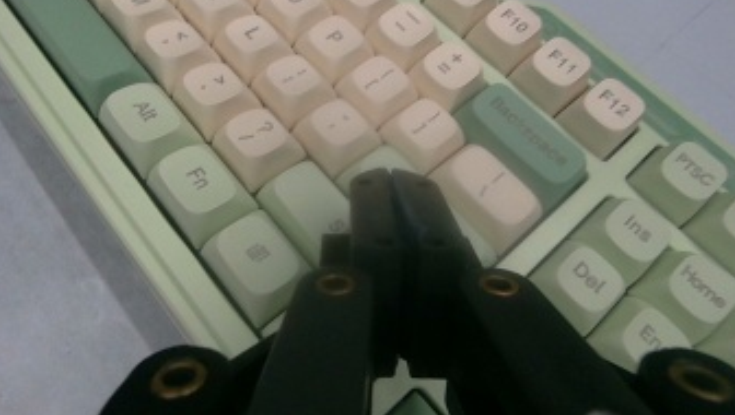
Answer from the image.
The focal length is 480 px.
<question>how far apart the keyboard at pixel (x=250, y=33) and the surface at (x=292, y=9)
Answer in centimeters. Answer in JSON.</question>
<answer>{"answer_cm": 1.6}</answer>
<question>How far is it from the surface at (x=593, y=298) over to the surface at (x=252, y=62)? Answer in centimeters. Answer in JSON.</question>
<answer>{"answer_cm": 10.5}</answer>
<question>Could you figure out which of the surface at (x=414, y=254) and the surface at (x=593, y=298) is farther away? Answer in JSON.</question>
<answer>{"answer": "surface at (x=593, y=298)"}</answer>
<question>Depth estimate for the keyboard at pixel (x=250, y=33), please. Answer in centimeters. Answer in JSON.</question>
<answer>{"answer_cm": 13.1}</answer>
